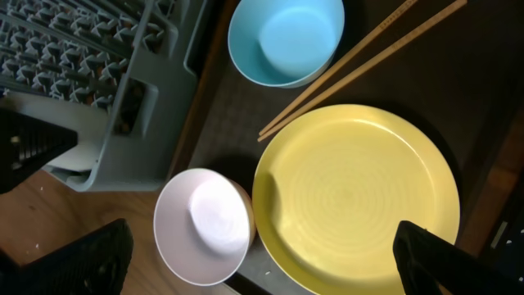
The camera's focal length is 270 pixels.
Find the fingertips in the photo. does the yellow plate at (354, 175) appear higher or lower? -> In the photo, the yellow plate at (354, 175) appears higher than the fingertips.
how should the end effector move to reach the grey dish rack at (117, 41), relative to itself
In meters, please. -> Should be 0.212 m to the left, 0.050 m up and 0.345 m forward.
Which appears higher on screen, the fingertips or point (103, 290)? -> In the image, the fingertips appear higher than point (103, 290).
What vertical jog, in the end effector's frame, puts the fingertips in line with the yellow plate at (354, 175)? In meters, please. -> For the arm to point straight at the yellow plate at (354, 175), its up/down shift in the gripper's frame is 0.067 m down.
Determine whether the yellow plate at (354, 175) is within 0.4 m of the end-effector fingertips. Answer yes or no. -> yes
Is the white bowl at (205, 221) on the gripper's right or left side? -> From what I can see, left.
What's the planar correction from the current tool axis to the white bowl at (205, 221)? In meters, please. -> The sideways and vertical offset from the gripper's axis to the white bowl at (205, 221) is 0.068 m to the left and 0.147 m down.
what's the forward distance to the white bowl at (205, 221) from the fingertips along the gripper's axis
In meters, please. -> Estimated 0.185 m.
